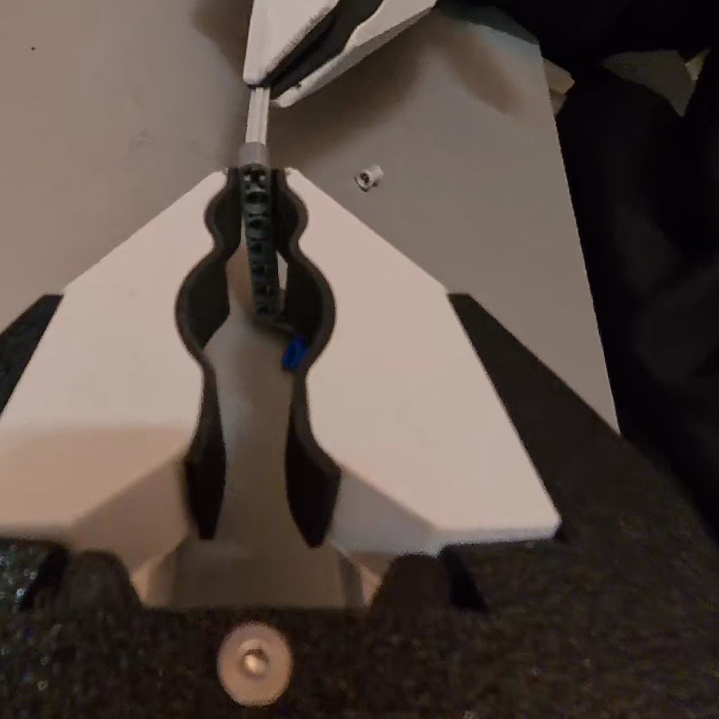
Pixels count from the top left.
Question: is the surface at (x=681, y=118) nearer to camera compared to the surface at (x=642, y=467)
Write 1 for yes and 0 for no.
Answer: 0

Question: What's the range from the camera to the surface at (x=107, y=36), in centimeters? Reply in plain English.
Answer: Seen from the camera, the surface at (x=107, y=36) lies at a depth of 17.4 cm.

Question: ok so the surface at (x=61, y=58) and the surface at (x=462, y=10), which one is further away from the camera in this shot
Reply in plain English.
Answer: Of the surface at (x=61, y=58) and the surface at (x=462, y=10), the one sitting further away is the surface at (x=462, y=10).

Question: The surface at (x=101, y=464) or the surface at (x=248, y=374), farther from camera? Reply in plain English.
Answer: Of the surface at (x=101, y=464) and the surface at (x=248, y=374), the one sitting further away is the surface at (x=248, y=374).

